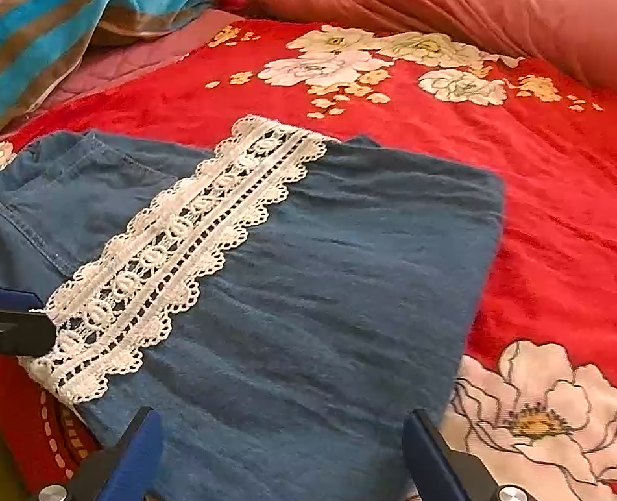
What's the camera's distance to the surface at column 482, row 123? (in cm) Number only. 34.2
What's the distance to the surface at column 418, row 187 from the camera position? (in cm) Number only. 21.7
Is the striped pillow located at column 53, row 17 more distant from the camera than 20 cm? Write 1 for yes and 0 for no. 1
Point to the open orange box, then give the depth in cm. Not in the image.
